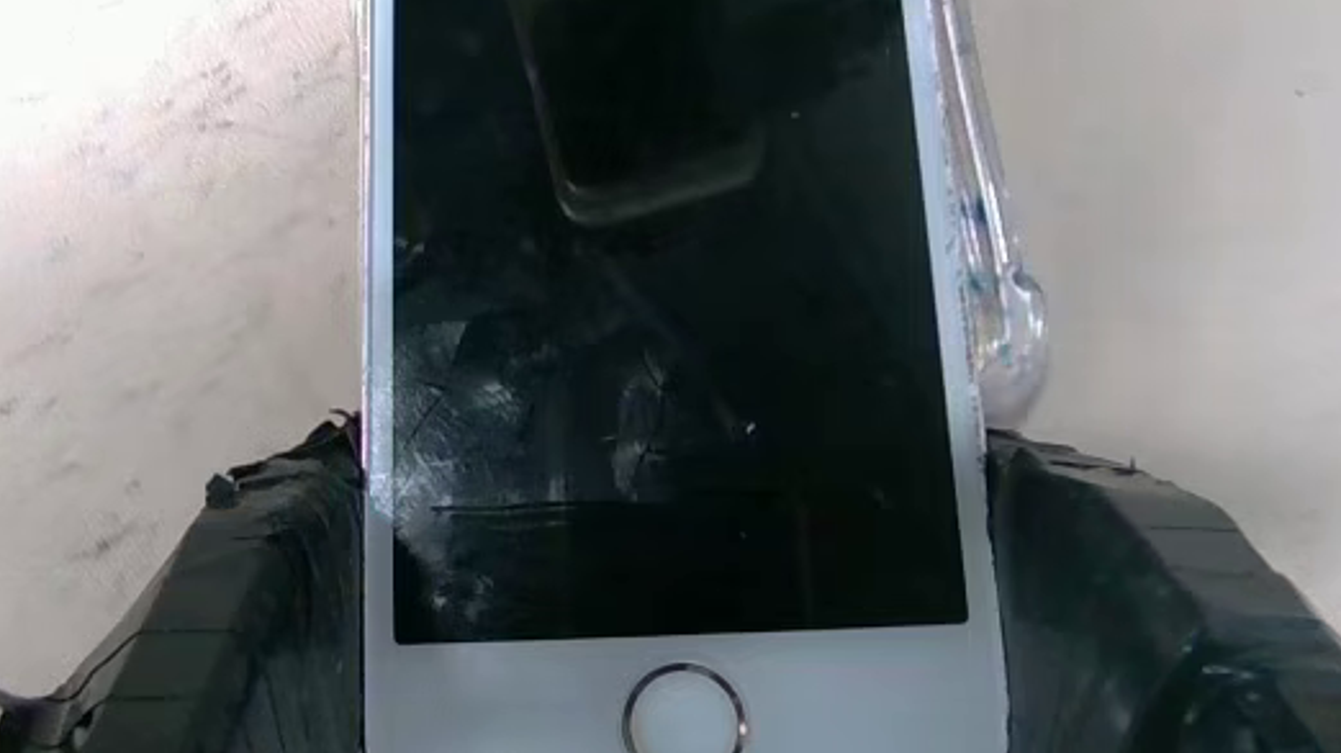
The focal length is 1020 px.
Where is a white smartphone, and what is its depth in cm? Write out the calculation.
Position in the image: (682, 558)
Edge pixels: (368, 300), (962, 300)
Size in the image = 962 - 368 = 594 px
Real size ~ 5.5 cm
Depth = focal length * real size / size in the image = 1020 * 5.5 / 594 = 9.4 cm
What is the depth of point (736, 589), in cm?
8.9
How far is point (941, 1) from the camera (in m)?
0.103
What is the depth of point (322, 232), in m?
0.108
